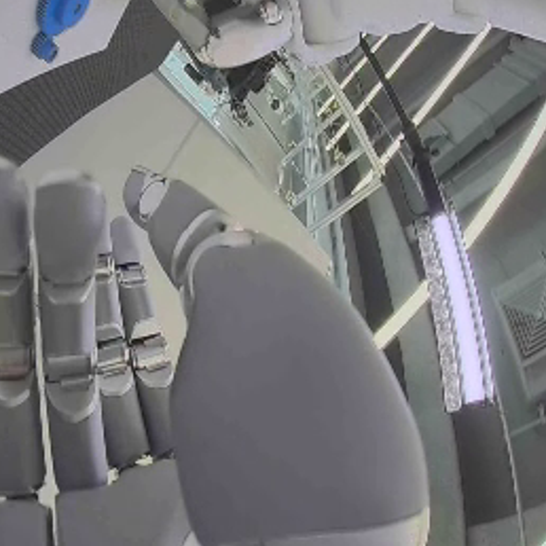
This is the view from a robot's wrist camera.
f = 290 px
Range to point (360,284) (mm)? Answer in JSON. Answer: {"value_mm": 2584}
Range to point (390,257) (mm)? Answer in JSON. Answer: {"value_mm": 2549}
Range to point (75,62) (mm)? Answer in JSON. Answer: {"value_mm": 255}
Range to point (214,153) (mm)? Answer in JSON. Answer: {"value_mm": 1129}
